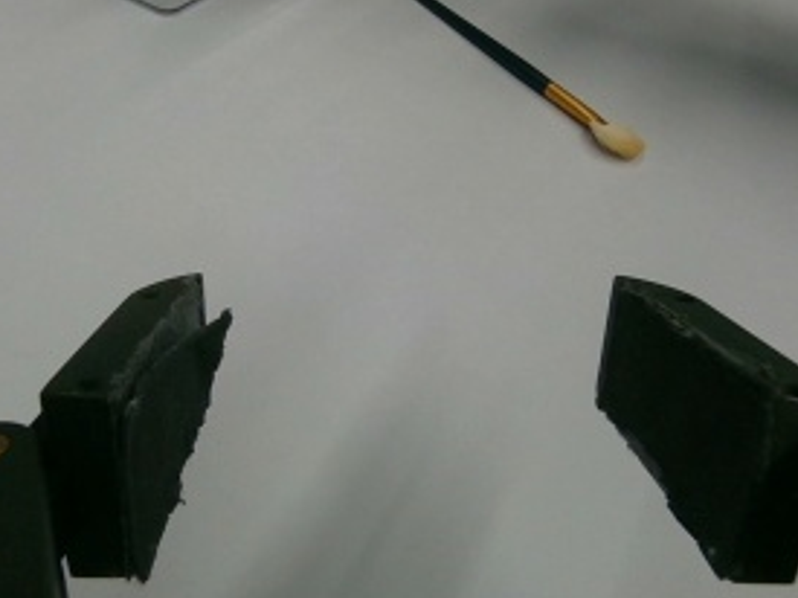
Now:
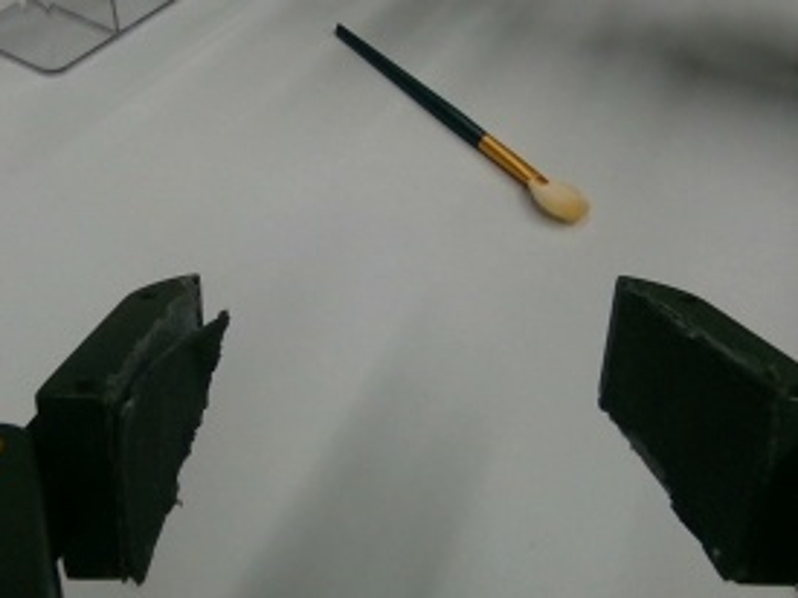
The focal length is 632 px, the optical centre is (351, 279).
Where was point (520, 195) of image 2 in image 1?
[581, 134]
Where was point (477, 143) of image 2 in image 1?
[542, 90]
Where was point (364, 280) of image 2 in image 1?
[444, 190]
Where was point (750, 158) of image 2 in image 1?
[793, 119]
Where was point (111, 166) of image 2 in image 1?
[221, 89]
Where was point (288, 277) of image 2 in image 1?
[378, 183]
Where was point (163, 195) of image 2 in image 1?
[268, 114]
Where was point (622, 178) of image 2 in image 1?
[674, 128]
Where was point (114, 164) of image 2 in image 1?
[224, 87]
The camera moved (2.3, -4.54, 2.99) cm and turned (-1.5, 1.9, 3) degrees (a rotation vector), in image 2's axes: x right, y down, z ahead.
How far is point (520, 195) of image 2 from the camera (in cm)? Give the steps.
Same point in image 1: (581, 134)
Lens distortion: small
Without the rotation = (581, 134) rotated by (1.5, -1.9, -3) degrees = (551, 107)
Parallax in y = 107 - 195 = -88 px
Pixels from centre = 107 - 279 = -172 px
Depth = (focal length * move down - pixels from centre * move ahead) / parallax = (632 * (-4.54) - (-172) * 2.99) / (-88) = (-2869.28 - (-514.28)) / (-88) = -2355 / (-88) = 26.8 cm
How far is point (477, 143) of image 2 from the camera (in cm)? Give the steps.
Same point in image 1: (542, 90)
Lens distortion: small
Without the rotation = (542, 90) rotated by (1.5, -1.9, -3) degrees = (510, 64)
Parallax in y = 64 - 143 = -79 px
Pixels from centre = 64 - 279 = -215 px
Depth = (focal length * move down - pixels from centre * move ahead) / parallax = (632 * (-4.54) - (-215) * 2.99) / (-79) = (-2869.28 - (-642.85)) / (-79) = -2226.43 / (-79) = 28.2 cm
